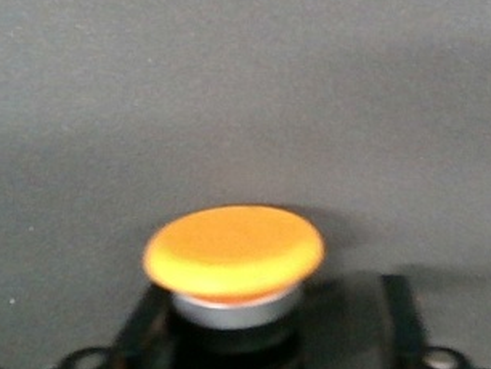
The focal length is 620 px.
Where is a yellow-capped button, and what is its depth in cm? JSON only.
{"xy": [236, 255], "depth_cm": 13.3}
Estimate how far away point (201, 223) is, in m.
0.147
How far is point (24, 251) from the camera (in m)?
0.159
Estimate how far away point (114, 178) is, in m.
0.157
